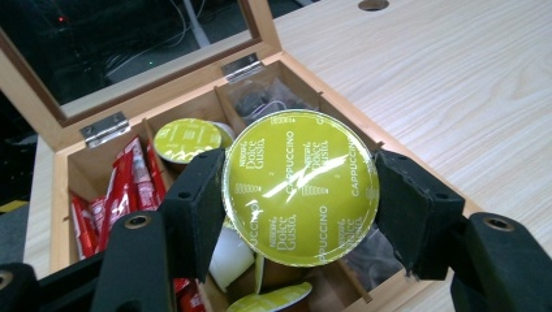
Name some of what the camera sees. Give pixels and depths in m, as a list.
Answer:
- green coffee capsule [300, 187]: 0.086 m

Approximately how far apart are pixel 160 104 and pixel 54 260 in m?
0.14

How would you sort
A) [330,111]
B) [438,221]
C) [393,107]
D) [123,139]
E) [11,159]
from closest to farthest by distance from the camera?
[438,221] → [330,111] → [123,139] → [393,107] → [11,159]

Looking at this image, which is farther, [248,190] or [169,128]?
[169,128]

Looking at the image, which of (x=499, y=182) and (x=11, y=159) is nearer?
(x=499, y=182)

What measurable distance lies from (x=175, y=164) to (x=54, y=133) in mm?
114

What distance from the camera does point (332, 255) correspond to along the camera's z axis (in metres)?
0.08

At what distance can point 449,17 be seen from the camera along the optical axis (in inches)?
16.21

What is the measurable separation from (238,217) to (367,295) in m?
0.09

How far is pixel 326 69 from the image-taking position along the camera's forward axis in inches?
14.81

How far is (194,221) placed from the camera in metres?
0.07

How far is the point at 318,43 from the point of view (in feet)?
1.39

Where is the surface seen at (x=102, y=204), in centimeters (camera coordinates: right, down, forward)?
(-12.4, 3.5, 20.0)

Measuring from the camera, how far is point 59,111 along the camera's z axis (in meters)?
0.24

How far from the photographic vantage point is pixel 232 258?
0.596 ft

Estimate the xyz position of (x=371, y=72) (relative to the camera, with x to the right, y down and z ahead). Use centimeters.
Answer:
(12.1, -10.7, 35.8)

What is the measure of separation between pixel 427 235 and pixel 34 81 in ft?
0.95

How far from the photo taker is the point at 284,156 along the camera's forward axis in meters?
0.09
